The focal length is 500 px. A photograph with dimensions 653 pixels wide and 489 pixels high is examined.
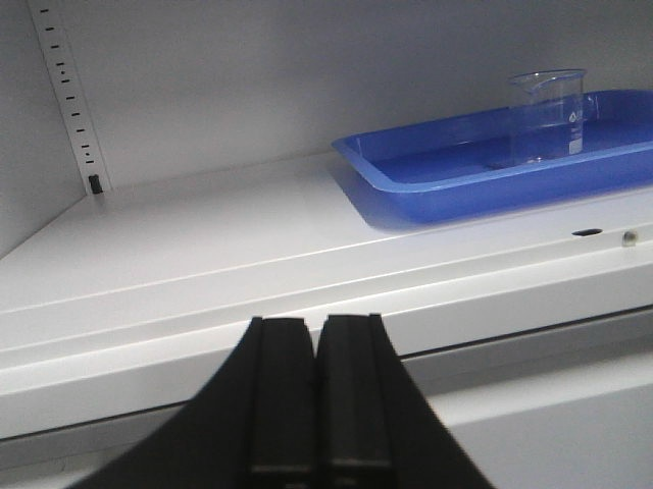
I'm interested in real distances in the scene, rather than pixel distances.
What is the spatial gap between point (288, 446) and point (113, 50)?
61.2 centimetres

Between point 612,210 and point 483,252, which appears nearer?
point 483,252

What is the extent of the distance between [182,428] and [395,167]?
1.442 feet

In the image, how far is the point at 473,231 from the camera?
30.5cm

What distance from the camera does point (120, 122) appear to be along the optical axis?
616 mm

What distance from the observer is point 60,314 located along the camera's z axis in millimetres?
290

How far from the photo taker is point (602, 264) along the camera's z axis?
0.838ft

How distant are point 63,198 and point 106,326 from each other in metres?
0.35

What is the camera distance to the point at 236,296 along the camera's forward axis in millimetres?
274

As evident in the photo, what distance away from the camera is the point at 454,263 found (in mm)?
267

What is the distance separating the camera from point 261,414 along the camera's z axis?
0.263 ft

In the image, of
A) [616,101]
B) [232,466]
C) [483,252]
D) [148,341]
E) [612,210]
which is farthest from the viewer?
[616,101]

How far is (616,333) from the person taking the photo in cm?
25.9

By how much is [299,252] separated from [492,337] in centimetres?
12.6

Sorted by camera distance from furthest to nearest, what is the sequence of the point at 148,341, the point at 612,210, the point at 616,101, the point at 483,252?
the point at 616,101
the point at 612,210
the point at 483,252
the point at 148,341

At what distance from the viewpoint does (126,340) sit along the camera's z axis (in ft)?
0.83

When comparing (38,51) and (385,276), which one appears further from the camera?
(38,51)

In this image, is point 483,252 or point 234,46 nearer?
point 483,252

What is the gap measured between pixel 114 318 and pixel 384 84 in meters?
0.48

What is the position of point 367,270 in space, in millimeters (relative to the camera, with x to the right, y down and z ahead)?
(28, 27, 277)

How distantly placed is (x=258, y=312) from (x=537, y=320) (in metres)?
0.14

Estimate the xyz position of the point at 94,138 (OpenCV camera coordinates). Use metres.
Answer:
(-0.269, -0.102, 0.616)

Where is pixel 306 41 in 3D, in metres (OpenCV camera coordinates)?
(-0.012, -0.220, 0.616)
